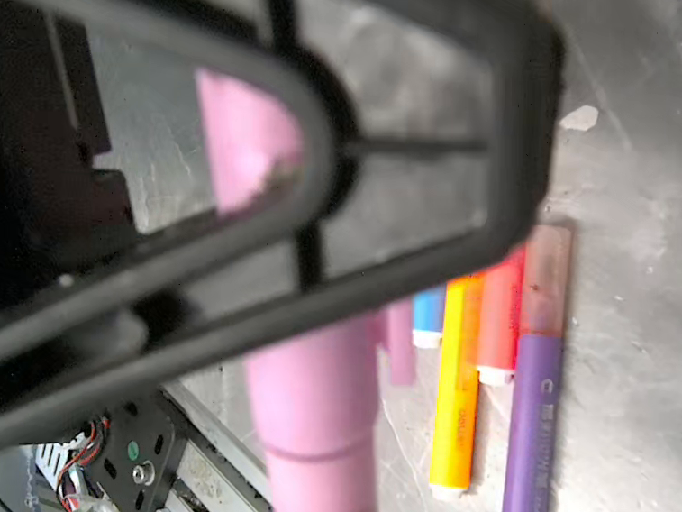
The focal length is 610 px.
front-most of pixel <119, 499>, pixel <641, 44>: Pixel <641, 44>.
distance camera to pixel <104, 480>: 37 centimeters.
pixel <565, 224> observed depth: 22 centimeters.
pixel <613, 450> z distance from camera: 19 centimeters.
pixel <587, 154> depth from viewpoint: 22 centimeters.
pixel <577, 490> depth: 20 centimeters.
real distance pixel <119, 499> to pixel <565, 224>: 29 centimeters.
